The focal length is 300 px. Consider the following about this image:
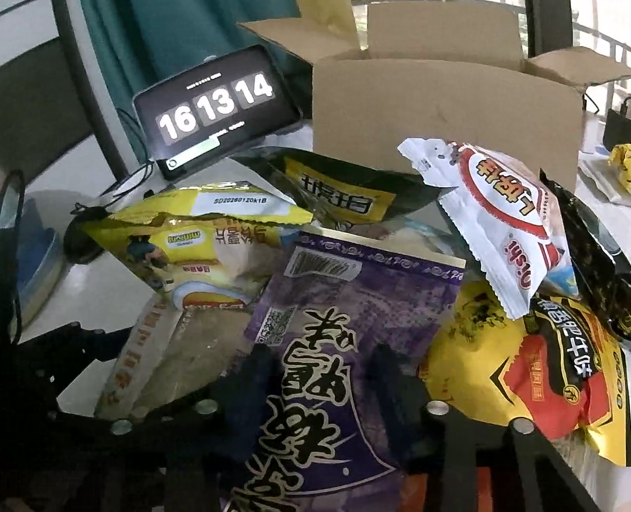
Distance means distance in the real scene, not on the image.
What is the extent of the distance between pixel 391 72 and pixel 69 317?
0.406 m

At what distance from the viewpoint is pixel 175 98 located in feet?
1.275

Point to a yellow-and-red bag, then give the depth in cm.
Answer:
(561, 378), 8.4 cm

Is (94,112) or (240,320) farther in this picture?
(94,112)

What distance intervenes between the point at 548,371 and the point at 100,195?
2.213ft

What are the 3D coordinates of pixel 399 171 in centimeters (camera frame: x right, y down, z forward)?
(7.4, -7.6, 25.0)

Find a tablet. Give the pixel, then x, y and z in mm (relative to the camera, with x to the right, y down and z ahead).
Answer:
(217, 109), at (-155, -234, 412)

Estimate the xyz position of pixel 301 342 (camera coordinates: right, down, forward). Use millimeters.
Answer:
(-5, 33, 110)

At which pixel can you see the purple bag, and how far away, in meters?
(325, 344), 0.107 meters

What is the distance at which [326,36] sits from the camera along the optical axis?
338 millimetres

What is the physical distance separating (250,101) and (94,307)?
1.224 ft

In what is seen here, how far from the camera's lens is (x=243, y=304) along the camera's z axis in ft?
0.555

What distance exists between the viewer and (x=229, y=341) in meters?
0.162

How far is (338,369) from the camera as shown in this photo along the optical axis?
9.9cm

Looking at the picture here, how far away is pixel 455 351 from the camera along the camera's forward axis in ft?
0.361

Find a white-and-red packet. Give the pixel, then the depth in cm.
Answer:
(503, 210), 11.8 cm

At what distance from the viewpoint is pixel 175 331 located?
16.8 centimetres

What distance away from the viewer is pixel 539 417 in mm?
76

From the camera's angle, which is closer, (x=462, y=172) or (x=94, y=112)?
(x=462, y=172)

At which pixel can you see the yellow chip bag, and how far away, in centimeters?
(200, 248), 13.2 centimeters

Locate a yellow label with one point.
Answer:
(340,190)

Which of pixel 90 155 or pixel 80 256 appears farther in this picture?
pixel 90 155

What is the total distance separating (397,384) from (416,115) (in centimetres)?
22.5
